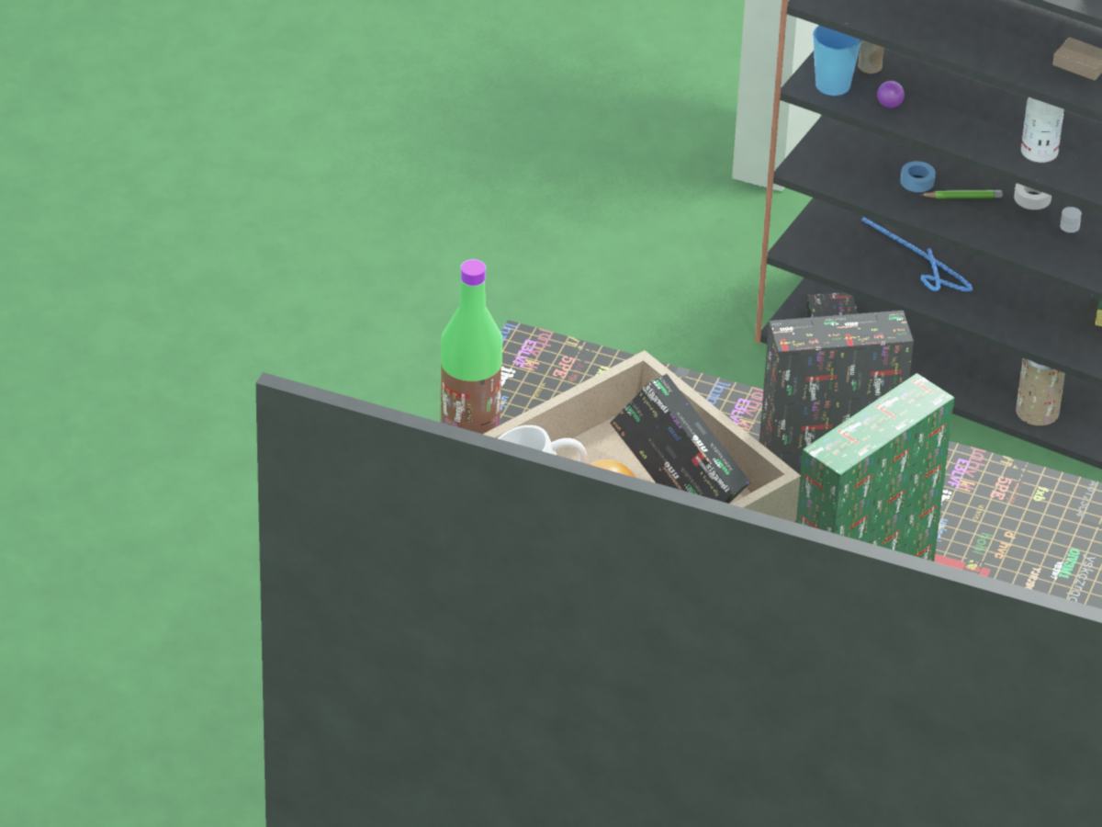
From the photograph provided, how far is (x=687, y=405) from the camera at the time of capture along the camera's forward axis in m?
5.247

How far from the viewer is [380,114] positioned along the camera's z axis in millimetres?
7049

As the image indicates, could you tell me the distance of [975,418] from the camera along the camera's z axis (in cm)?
650.5

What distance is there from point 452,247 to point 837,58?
0.830 meters

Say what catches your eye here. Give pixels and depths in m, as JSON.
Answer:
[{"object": "bottle", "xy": [471, 358], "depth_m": 5.235}]

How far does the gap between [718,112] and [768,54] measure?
13.34 inches

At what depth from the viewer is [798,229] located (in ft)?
21.581

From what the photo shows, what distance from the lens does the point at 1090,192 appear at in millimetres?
6157

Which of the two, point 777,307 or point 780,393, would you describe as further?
point 777,307

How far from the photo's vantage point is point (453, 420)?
17.424 ft

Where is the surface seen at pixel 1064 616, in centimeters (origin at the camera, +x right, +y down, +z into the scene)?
(54.4, 21.4, 448.6)

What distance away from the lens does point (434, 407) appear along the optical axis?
21.325ft

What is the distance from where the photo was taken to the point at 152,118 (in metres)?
7.022

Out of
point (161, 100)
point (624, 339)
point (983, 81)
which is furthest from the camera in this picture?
point (161, 100)

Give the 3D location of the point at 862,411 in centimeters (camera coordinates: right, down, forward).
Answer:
(37.1, -0.3, 503.8)

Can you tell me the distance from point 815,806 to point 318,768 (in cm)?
64.6

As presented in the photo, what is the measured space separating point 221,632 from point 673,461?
1102mm

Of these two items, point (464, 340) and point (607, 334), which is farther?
point (607, 334)
